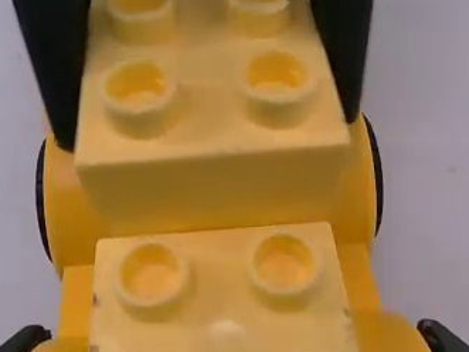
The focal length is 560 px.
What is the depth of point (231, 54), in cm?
7.5
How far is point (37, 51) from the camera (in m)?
0.073
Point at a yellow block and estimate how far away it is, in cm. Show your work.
Pixel: (213, 127)
Opposite edges: (80, 111), (336, 93)
Apparent size = √((336 - 80)² + (111 - 93)²) = 257 px
Real size ≈ 3.3 cm
Depth = focal length · real size / apparent size = 560 · 3.3 / 257 = 7.2 cm
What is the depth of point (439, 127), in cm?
13.6
